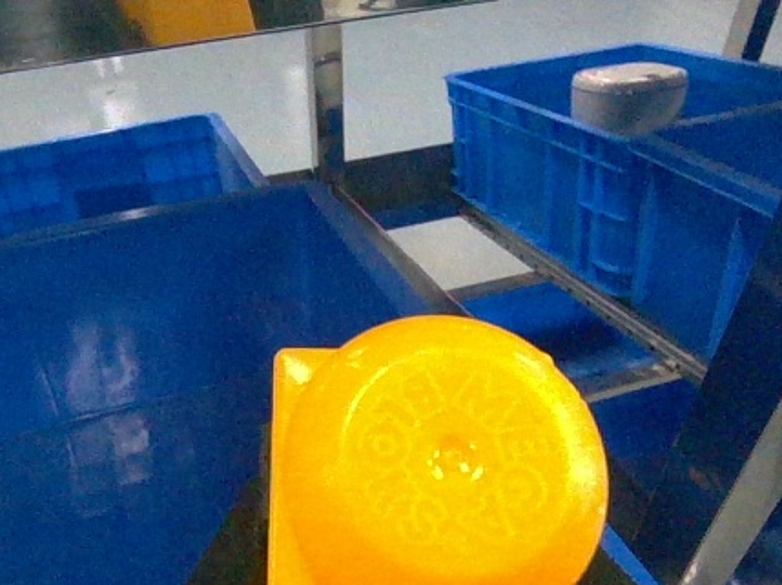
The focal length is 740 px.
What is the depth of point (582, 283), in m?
0.828
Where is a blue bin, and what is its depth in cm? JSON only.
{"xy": [2, 194], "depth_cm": 94.9}
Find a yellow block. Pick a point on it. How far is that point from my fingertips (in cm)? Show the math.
Where the fingertips would meet: pixel (382, 509), depth ≈ 10.0 cm
Yellow block: pixel (440, 480), depth ≈ 6.5 cm
Forward = object depth - fingertip depth = 6.5 - 10.0 = -3.5 cm
Right of the fingertips ≈ 0.2 cm
Down from the fingertips ≈ -1.1 cm
Distance = sqrt(forward^2 + right^2 + down^2) = sqrt((-3.5)^2 + 0.2^2 + (-1.1)^2) = 3.7 cm
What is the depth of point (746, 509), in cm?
36.0
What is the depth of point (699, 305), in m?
0.632
